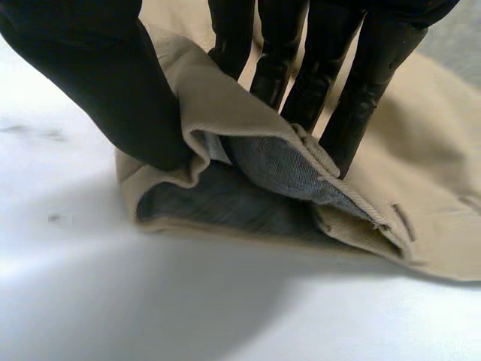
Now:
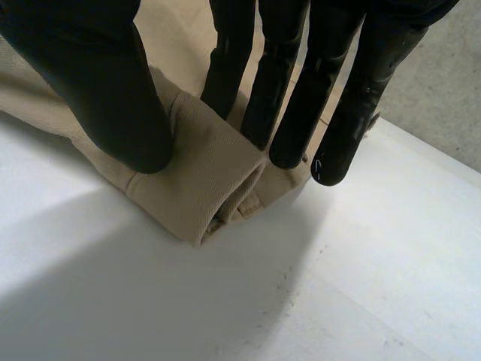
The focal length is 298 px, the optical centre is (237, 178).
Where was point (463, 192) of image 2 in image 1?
out of view
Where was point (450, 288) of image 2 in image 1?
out of view
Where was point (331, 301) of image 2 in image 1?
out of view
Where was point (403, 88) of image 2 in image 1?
out of view
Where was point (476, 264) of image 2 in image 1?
out of view
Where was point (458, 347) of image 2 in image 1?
out of view
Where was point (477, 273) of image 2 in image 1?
out of view
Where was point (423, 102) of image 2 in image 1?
out of view
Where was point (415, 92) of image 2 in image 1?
out of view
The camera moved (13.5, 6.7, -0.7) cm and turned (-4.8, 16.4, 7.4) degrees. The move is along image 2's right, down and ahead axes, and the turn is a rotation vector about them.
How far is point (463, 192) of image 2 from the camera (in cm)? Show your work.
Same point in image 1: out of view, so can't triangulate
Depth ≈ 35.5 cm
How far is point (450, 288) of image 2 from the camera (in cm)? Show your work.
Same point in image 1: out of view, so can't triangulate
Depth ≈ 17.1 cm
